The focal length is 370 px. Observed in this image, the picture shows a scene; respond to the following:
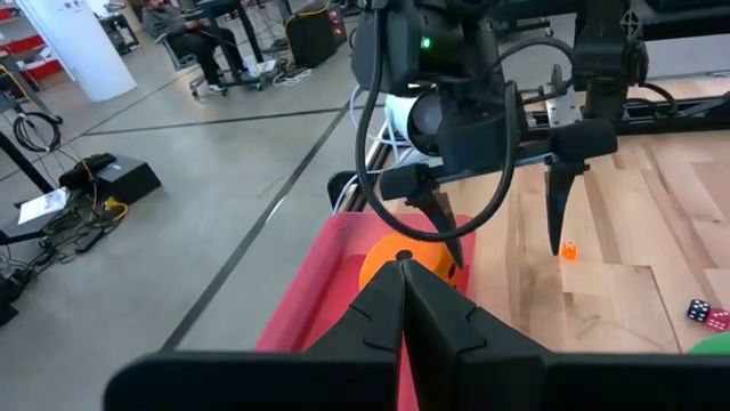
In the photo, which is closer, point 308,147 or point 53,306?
point 53,306

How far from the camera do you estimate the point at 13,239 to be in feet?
8.27

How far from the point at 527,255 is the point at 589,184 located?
0.532 feet

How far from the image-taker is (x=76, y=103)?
5.20 meters

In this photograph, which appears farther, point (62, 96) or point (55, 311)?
point (62, 96)

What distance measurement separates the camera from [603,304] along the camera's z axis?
366mm

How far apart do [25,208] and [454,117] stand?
143.24 inches

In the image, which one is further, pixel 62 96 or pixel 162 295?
pixel 62 96

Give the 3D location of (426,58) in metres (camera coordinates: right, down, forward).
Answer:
(0.040, -0.104, 0.256)

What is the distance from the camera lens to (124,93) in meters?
5.16

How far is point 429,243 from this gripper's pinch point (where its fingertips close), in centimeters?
27.1

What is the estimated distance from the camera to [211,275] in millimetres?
1910

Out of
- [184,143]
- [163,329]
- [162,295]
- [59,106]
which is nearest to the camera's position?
[163,329]

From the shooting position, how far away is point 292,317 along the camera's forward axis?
40.5 centimetres

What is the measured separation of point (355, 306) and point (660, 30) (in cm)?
103.3

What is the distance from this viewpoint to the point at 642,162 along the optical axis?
51.7 centimetres

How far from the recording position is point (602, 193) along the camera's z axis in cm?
48.8

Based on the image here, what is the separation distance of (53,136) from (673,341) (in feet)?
13.42

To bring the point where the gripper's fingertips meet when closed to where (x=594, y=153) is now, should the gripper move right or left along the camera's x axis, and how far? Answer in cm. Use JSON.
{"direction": "right", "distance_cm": 15.6}

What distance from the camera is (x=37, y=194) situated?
10.032ft

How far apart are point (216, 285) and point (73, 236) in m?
1.50

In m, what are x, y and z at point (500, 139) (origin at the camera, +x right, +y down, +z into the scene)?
(0.089, -0.046, 0.248)

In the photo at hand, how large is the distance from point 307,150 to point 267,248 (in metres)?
1.04

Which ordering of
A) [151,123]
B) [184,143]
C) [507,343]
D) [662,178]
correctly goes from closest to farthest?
[507,343] < [662,178] < [184,143] < [151,123]

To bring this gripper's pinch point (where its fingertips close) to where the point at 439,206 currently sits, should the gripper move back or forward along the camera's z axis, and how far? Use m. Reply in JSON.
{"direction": "forward", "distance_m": 0.214}

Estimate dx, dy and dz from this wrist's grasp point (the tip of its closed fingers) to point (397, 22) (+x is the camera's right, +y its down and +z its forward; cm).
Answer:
(1.0, -14.6, 14.2)

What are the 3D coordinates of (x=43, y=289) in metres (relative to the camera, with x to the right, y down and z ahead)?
(-1.919, 0.476, 2.164)
